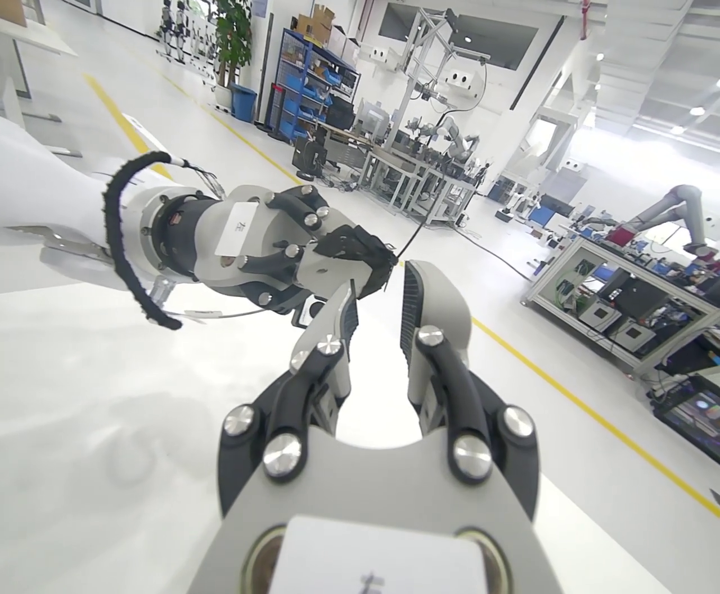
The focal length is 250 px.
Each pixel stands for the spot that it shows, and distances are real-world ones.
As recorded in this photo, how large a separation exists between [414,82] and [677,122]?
4.415 metres

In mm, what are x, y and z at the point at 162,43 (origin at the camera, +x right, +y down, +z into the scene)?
(-4128, -4409, 4698)

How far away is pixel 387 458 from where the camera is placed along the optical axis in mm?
59

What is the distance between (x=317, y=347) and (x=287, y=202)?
10.3 centimetres

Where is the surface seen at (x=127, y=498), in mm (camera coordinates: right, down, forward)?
(-238, 207, 234)

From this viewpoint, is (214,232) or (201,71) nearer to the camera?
(214,232)

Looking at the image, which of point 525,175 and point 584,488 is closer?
point 584,488

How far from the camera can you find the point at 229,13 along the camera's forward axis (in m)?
3.700

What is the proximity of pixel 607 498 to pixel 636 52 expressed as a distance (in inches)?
216.11

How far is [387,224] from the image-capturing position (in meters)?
3.304

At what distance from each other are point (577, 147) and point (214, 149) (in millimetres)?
6641

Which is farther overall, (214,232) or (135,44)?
(135,44)

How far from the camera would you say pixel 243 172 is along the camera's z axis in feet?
9.003

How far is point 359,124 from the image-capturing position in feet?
12.825

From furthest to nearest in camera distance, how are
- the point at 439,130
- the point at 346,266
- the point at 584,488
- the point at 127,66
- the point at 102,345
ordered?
the point at 127,66 > the point at 439,130 > the point at 584,488 > the point at 102,345 > the point at 346,266

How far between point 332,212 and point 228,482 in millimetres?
130

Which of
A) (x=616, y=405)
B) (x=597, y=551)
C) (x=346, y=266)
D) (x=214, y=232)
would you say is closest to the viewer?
(x=346, y=266)

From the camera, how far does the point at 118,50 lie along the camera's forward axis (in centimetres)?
410.7

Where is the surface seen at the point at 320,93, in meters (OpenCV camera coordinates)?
(-1.022, -3.068, 4.166)

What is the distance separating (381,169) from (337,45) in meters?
2.000

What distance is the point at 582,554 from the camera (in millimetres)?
352

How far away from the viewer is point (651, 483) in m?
1.464

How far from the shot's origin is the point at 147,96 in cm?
335.6
